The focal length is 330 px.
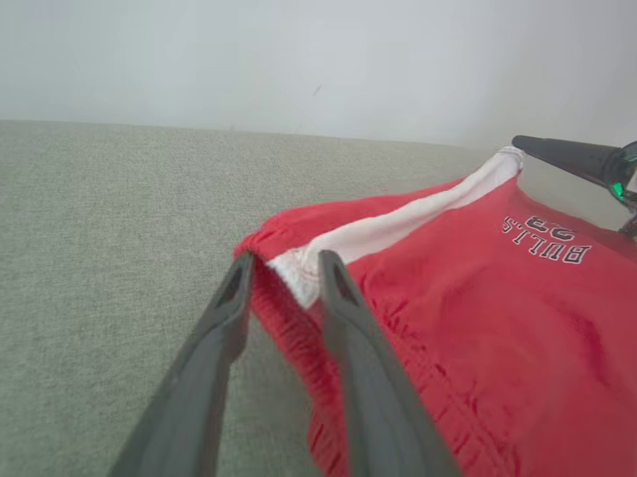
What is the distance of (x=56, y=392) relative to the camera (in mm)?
105

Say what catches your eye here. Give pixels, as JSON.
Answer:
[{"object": "shorts", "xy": [487, 318]}]

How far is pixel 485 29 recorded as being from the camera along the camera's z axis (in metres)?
0.53

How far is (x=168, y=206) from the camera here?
194 millimetres

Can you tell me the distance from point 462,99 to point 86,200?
61.8 centimetres

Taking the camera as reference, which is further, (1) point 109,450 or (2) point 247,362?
(2) point 247,362

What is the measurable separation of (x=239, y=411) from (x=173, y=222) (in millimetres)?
114

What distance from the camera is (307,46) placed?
17.40 inches

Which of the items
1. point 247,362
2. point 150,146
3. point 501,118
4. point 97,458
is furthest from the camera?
point 501,118

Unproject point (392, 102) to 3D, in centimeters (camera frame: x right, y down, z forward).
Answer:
(11.9, -22.3, 55.4)

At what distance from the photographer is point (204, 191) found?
217mm

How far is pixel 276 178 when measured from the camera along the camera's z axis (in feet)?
0.85

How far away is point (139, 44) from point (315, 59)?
227mm

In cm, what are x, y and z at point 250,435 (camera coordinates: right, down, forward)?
(-2.6, 7.7, 11.9)

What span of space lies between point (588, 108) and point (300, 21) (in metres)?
0.69

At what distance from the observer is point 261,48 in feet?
1.38

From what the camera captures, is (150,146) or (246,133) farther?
(246,133)

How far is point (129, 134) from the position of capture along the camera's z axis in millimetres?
249
